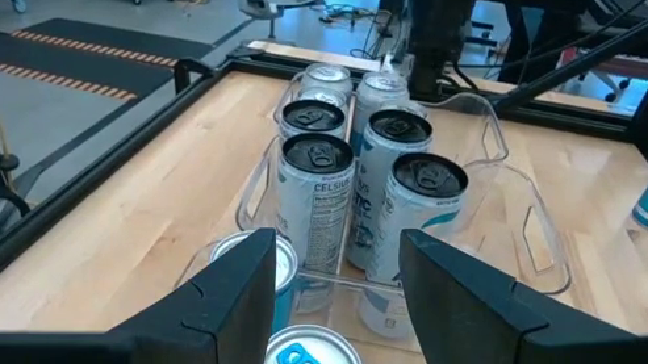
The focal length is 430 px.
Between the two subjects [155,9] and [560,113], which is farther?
[155,9]

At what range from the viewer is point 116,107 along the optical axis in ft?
8.04

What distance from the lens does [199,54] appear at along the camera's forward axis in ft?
10.51

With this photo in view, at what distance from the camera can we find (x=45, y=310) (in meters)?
0.36

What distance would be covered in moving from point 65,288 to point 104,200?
0.13 metres

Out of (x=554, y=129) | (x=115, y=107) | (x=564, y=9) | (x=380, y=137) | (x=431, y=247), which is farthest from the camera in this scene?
(x=115, y=107)

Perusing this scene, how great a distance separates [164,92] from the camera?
2.65 m

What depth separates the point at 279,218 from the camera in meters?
0.33

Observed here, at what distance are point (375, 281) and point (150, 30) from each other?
381.9cm

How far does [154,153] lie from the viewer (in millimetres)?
572

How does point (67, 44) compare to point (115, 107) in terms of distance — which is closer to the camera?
point (115, 107)

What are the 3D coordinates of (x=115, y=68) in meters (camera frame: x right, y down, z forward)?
(-1.458, -0.788, 2.882)

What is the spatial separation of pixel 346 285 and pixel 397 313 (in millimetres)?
49

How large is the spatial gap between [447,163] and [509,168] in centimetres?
35.9

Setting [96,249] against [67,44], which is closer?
[96,249]

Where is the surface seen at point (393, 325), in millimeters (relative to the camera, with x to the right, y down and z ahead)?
(59, 121, 366)

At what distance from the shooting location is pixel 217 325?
61mm

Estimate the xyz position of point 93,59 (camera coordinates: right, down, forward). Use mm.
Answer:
(-1664, -884, 2977)

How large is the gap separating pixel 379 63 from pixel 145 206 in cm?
61.5

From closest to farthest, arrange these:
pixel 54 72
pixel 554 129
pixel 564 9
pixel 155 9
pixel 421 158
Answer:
1. pixel 421 158
2. pixel 554 129
3. pixel 564 9
4. pixel 54 72
5. pixel 155 9

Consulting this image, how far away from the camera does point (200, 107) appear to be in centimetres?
69.0

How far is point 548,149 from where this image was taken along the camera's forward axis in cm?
69.3

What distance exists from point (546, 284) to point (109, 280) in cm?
44.0
